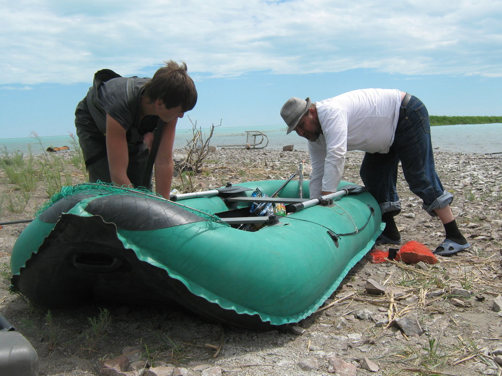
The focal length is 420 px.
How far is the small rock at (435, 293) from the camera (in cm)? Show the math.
Edge pixels: (426, 296), (444, 291)
Actual size ≈ 12.3 cm
Size in pixels = sqrt((444 - 426)^2 + (296 - 291)^2) = 19 px
Depth = focal length * actual size / size in pixels = 420 * 12.3 / 19 = 271.9 cm
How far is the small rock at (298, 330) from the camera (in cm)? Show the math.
Edge pixels: (289, 326), (304, 332)
Actual size ≈ 8.9 cm
Size in pixels = sqrt((304 - 289)^2 + (332 - 326)^2) = 16 px
Depth = focal length * actual size / size in pixels = 420 * 8.9 / 16 = 233.6 cm
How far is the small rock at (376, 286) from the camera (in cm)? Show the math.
Edge pixels: (365, 283), (385, 293)
Actual size ≈ 15.1 cm
Size in pixels = sqrt((385 - 365)^2 + (293 - 283)^2) = 22 px
Depth = focal length * actual size / size in pixels = 420 * 15.1 / 22 = 288.3 cm
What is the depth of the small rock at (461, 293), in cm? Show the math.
Edge pixels: (450, 291), (471, 294)
Actual size ≈ 13.6 cm
Size in pixels = sqrt((471 - 450)^2 + (294 - 291)^2) = 21 px
Depth = focal length * actual size / size in pixels = 420 * 13.6 / 21 = 272.0 cm
